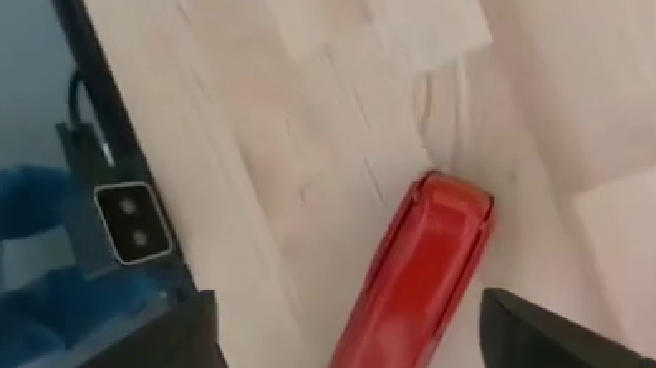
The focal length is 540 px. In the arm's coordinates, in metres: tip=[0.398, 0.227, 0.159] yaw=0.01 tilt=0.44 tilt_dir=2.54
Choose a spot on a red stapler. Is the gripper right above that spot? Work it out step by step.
Red stapler: at (429, 252)
Where the gripper would land: (434, 237)
Error right in the picture ≈ -0.002 m
Error up in the picture ≈ -0.006 m
Picture right, in the arm's axes = (cos(yaw), sin(yaw)) = (cos(0.01), sin(0.01)) = (1.000, 0.010)
Picture up, in the arm's axes = (-sin(yaw), cos(yaw)) = (-0.010, 1.000)
Move = error right * picture right + error up * picture up = -0.002 * (1.000, 0.010) + (-0.006) * (-0.010, 1.000) = (-0.002, -0.006) m
Target = tip + move = (0.398, 0.227) + (-0.002, -0.006) = (0.396, 0.221) m
Length of the move = sqrt((-0.002)^2 + (-0.006)^2) = 0.006 m
Lined up (within 0.02 m)? 0.006 < 0.02, so yes
